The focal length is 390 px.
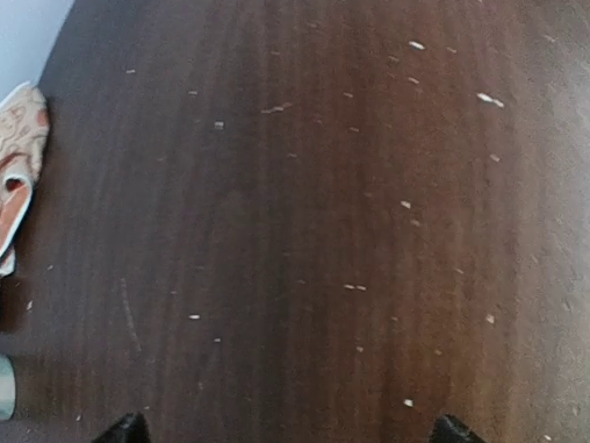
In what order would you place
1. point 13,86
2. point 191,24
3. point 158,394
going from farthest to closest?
point 13,86 → point 191,24 → point 158,394

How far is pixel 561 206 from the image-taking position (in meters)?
0.138

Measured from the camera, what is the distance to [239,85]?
24.8cm

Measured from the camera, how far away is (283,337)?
0.603ft

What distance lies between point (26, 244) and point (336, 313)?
365 mm

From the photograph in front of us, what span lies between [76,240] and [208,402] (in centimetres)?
19.7

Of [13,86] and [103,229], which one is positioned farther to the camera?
[13,86]

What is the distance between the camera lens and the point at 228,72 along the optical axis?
259mm

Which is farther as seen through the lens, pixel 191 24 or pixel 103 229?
pixel 191 24

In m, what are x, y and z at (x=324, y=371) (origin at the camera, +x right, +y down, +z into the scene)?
(0.014, 0.068, 0.169)

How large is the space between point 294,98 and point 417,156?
0.084 meters

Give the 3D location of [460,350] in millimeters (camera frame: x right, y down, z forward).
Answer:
(68, 52, 144)

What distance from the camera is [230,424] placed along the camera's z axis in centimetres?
18.4

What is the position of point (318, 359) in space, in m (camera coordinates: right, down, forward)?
(0.011, 0.063, 0.172)

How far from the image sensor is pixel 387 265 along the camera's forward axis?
16.9 centimetres

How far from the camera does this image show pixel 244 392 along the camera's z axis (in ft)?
0.609

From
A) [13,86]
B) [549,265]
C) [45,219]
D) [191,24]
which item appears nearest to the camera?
[549,265]

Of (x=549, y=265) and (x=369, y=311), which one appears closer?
(x=549, y=265)

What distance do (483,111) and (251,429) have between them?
0.192m

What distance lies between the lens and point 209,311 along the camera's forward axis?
210 millimetres

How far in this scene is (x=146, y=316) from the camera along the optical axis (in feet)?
0.767

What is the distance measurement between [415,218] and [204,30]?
0.234m
